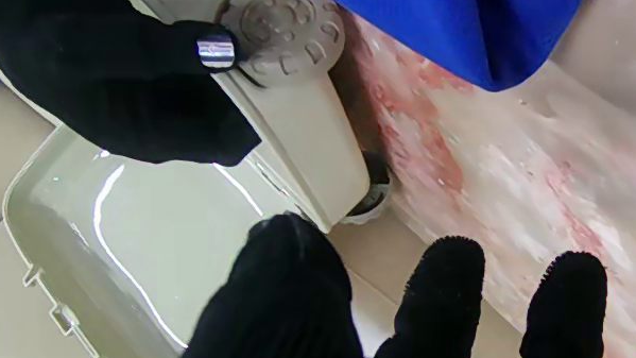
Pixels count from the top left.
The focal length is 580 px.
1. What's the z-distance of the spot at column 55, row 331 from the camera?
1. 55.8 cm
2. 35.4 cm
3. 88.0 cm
1
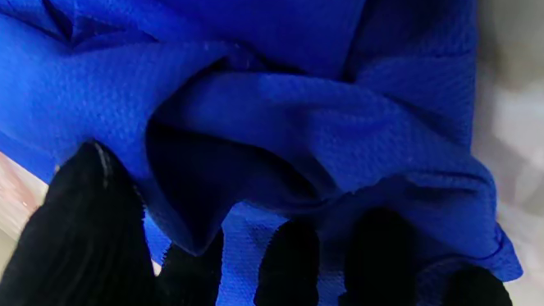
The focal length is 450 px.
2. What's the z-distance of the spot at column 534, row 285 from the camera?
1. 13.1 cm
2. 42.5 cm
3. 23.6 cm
1
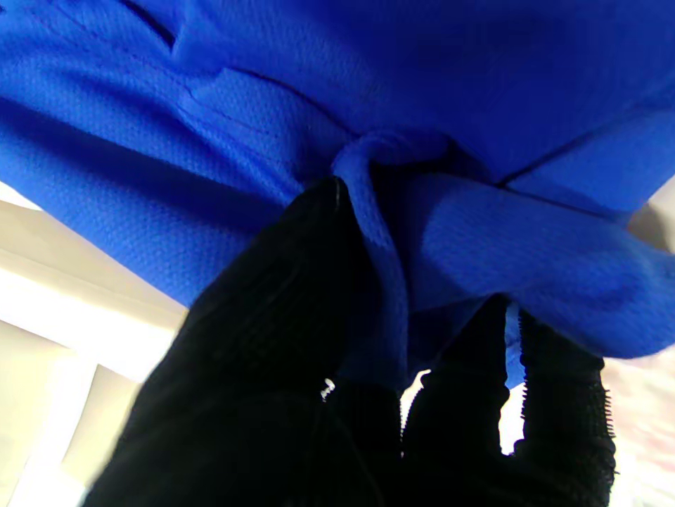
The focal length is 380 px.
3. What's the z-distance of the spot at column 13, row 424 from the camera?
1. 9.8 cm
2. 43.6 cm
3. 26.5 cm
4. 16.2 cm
2
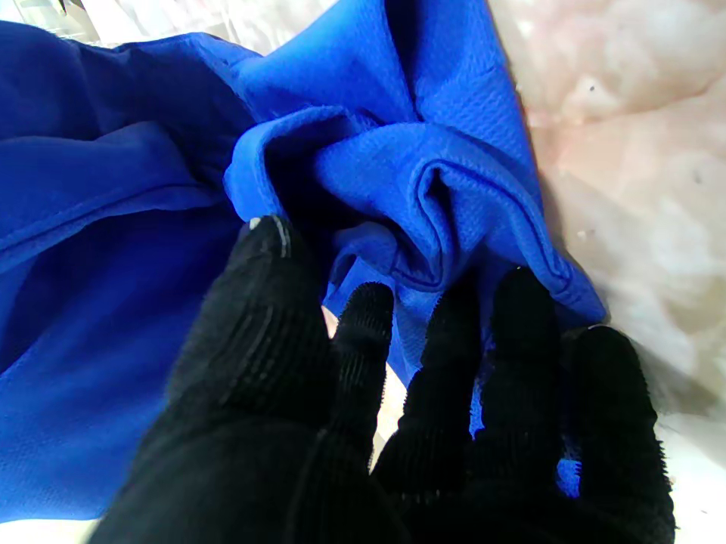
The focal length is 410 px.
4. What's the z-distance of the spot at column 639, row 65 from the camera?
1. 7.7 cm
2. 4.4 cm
1
